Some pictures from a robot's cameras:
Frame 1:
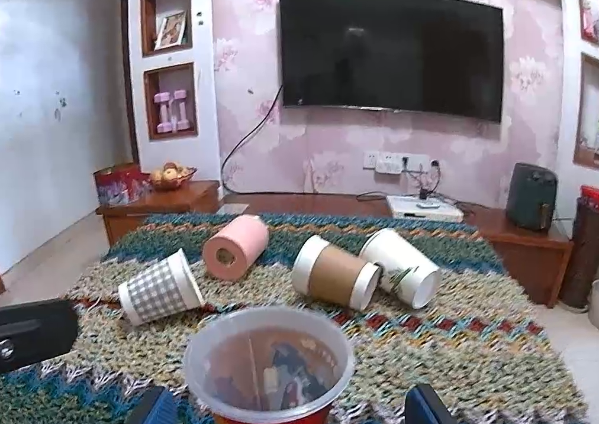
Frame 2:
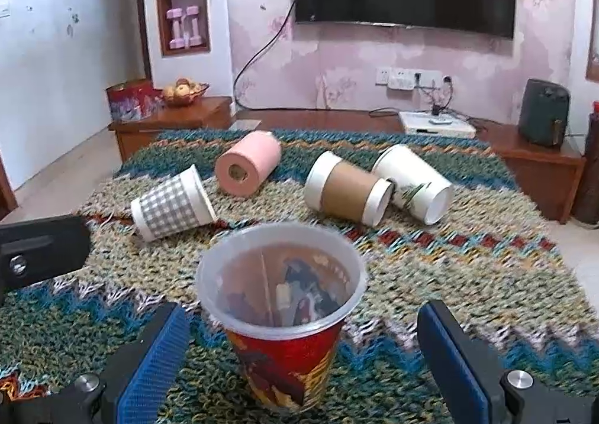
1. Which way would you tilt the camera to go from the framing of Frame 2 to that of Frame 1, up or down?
up
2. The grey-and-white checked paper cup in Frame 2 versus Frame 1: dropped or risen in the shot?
risen
